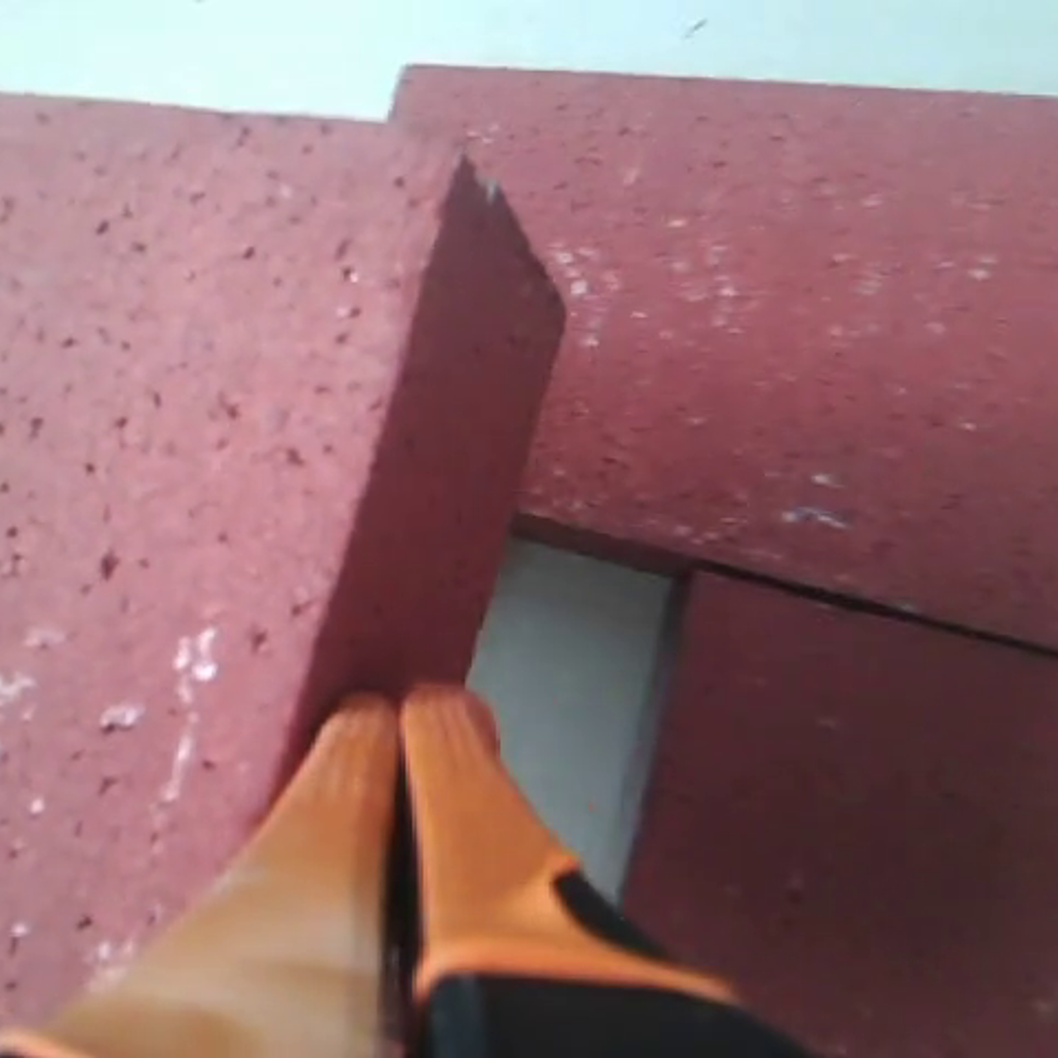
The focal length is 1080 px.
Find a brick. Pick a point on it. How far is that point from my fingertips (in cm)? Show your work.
Where the fingertips would meet: at (404, 774), depth ≈ 12.0 cm
Brick: at (126, 413), depth ≈ 12.4 cm
Ahead = object depth - fingertip depth = 12.4 - 12.0 = 0.4 cm
Right of the fingertips ≈ -3.2 cm
Down from the fingertips ≈ -4.0 cm
Total distance = √(ahead² + right² + down²) = √(0.4² + (-3.2)² + (-4.0)²) = 5.1 cm
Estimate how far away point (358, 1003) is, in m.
0.064
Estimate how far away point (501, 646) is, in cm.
30.4
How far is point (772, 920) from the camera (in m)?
0.221
